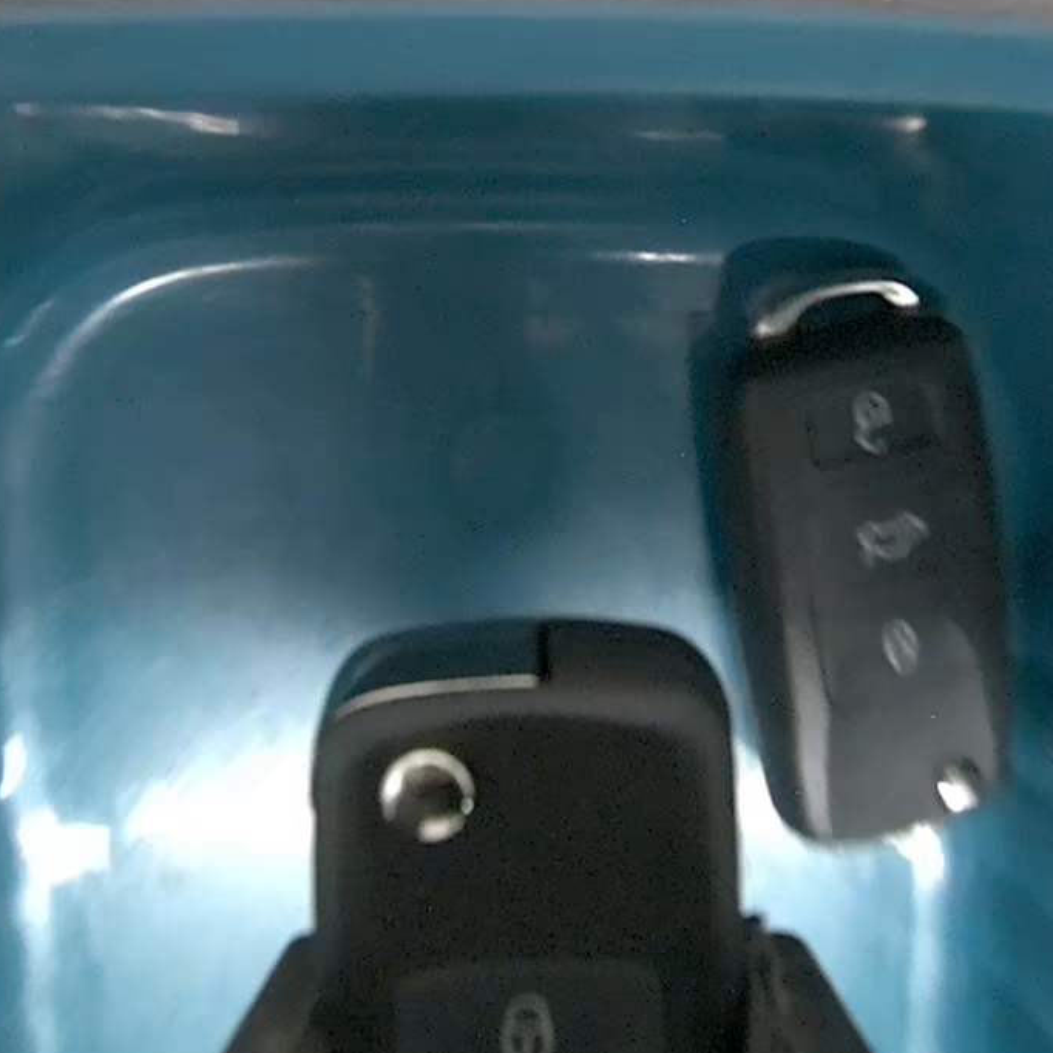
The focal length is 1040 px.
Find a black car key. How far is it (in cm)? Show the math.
Pixel: (524, 758)
Endpoints: (325, 1001), (742, 975)
Size in the image = √((742 - 325)² + (1001 - 975)²) = 418 px
True size ≈ 3.0 cm
Depth = focal length × true size / size in the image = 1040 × 3.0 / 418 = 7.5 cm
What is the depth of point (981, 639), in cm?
11.9
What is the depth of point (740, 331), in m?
0.123
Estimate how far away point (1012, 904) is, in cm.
13.8
